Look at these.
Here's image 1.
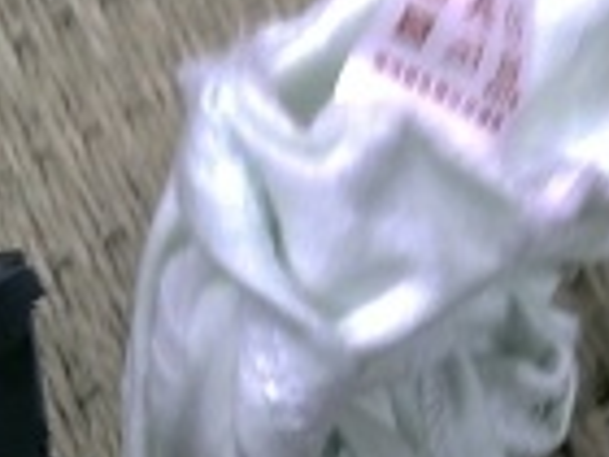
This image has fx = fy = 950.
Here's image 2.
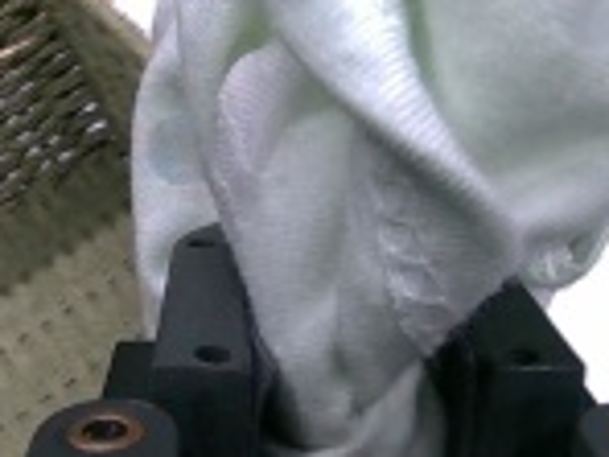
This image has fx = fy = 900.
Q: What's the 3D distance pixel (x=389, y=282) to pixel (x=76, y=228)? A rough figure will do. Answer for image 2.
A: Approximately 28 centimetres.
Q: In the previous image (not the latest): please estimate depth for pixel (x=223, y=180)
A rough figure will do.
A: Approximately 10 centimetres.
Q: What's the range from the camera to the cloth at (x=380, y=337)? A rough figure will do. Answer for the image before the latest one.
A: Approximately 9 centimetres.
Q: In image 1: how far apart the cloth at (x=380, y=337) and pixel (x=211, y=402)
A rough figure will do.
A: Approximately 2 centimetres.
